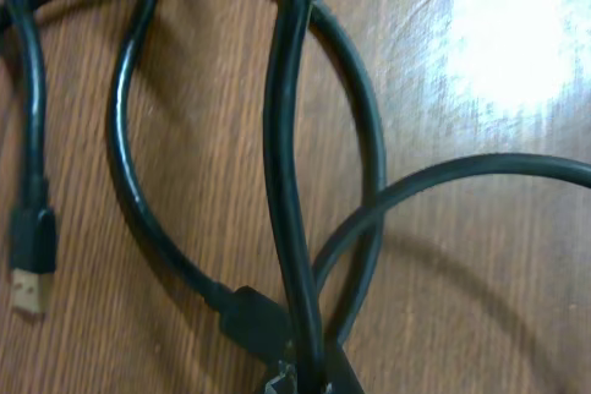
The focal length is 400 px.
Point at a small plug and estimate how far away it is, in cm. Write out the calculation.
Location: (32, 246)
Endpoints: (30, 313), (35, 209)
Apparent size = sqrt((35 - 30)**2 + (313 - 209)**2) = 104 px
Physical size ~ 3.3 cm
Depth = focal length * physical size / apparent size = 400 * 3.3 / 104 = 12.7 cm
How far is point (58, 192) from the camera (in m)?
0.13
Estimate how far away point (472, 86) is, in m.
0.14
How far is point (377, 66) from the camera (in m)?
0.14
